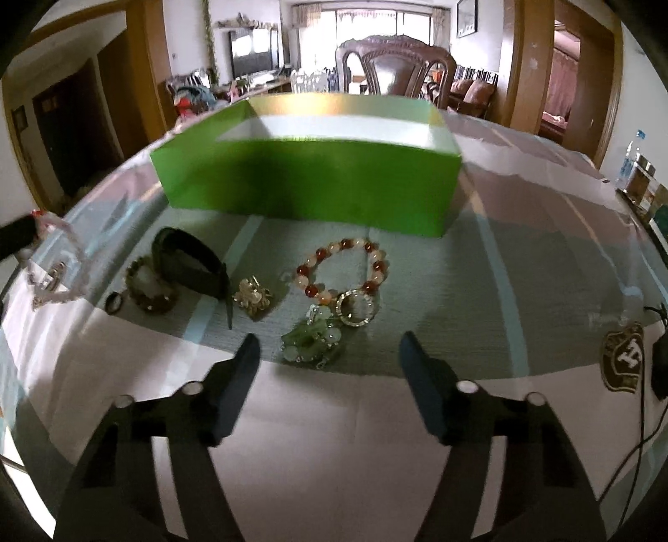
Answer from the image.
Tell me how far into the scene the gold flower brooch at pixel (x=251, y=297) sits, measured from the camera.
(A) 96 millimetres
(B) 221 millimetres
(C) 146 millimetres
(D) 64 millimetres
(C) 146 millimetres
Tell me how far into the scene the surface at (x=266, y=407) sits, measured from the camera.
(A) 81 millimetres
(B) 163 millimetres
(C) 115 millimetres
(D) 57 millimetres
(C) 115 millimetres
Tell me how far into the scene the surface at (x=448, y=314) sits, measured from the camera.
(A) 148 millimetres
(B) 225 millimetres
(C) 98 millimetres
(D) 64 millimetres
(A) 148 millimetres
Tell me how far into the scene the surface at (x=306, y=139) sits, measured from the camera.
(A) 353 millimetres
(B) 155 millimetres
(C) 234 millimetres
(B) 155 millimetres
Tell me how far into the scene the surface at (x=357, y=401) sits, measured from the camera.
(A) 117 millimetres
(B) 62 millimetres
(A) 117 millimetres
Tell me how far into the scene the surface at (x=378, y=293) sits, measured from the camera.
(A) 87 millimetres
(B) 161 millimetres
(B) 161 millimetres
